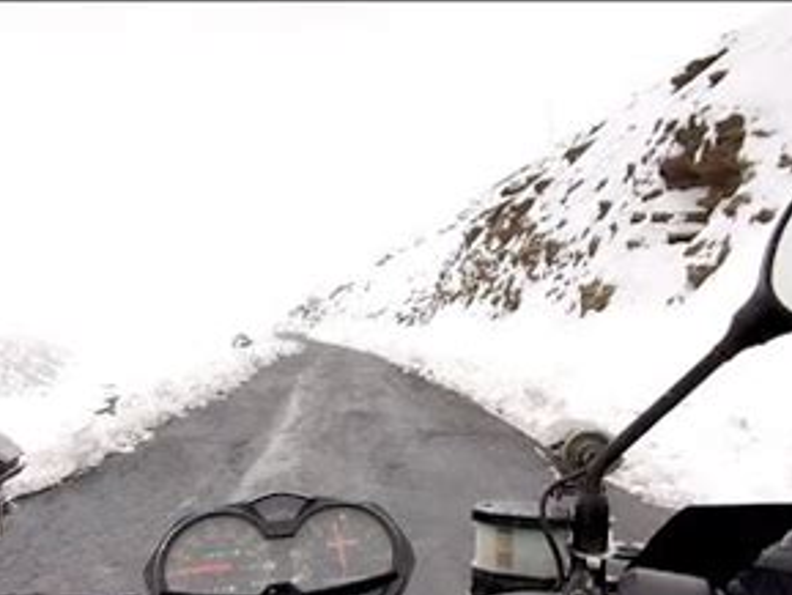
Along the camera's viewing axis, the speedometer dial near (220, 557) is 79.3 cm out.
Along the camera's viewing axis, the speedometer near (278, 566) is 78.8 cm out.
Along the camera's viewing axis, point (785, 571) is 70.8 cm out.
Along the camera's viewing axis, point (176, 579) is 78.6 cm out.
